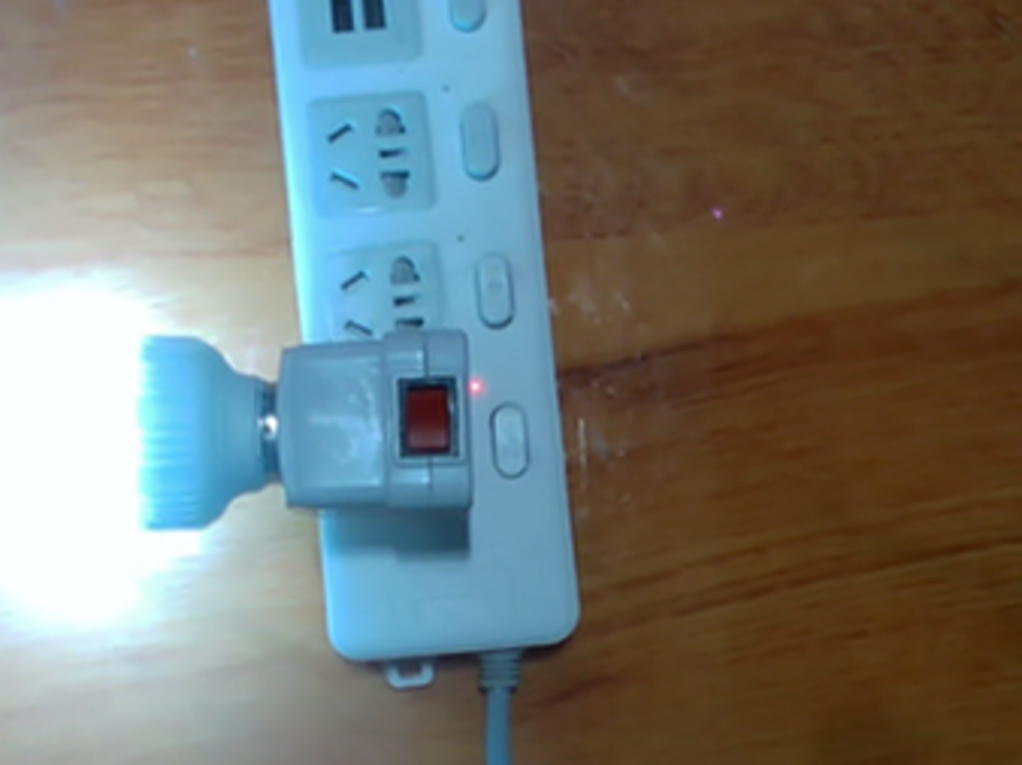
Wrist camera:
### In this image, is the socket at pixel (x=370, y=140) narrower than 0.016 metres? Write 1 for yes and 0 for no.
0

